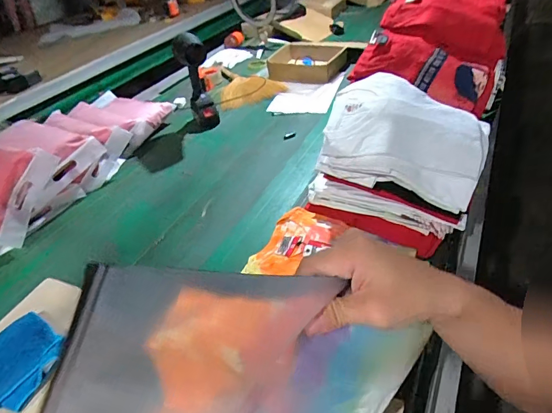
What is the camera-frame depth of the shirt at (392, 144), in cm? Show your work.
Opposite edges: (329, 114), (484, 166)
Physical size across the line of sight ~ 30.7 cm
Apparent size = sqrt((484 - 329)**2 + (166 - 114)**2) = 163 px
Focal length ~ 400 px
Distance = focal length * physical size / apparent size = 400 * 30.7 / 163 = 75.3 cm
